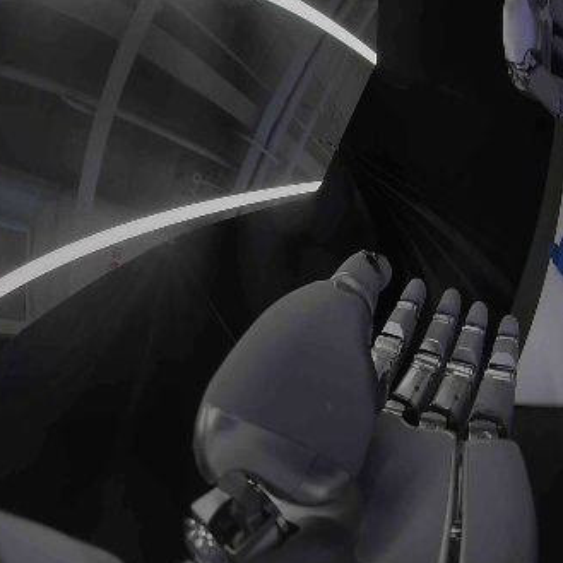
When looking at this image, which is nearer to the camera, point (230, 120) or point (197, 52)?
point (197, 52)

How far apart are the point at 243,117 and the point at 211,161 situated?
0.487 m

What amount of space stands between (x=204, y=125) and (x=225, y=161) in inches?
16.48

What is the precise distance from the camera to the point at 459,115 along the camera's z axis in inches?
33.33

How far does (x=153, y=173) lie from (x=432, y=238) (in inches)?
87.42

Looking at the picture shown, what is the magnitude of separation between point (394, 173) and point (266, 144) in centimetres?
183.4

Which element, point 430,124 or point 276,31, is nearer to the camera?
point 430,124

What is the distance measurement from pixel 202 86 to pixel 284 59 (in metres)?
0.947

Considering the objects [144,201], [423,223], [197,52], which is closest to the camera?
[423,223]

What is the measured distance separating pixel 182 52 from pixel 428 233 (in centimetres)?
201.2

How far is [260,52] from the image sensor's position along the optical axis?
1.883m

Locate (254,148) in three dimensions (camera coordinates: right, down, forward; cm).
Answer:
(-34.4, -118.8, 250.1)

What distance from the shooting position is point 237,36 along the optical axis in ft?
5.435

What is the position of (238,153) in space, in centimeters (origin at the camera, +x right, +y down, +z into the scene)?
(-49.4, -109.0, 240.0)

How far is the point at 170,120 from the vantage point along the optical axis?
1.738m

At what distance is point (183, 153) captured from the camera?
201.6cm

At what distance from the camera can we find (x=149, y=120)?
5.292ft

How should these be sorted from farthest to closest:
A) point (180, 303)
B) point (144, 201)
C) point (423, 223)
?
point (144, 201), point (423, 223), point (180, 303)

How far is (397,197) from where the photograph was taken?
3.511 feet

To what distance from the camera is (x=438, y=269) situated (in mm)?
806

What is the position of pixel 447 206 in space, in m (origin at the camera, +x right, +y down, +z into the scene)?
(0.808, -0.302, 0.938)

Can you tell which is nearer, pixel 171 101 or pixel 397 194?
pixel 397 194

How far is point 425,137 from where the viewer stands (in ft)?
3.301
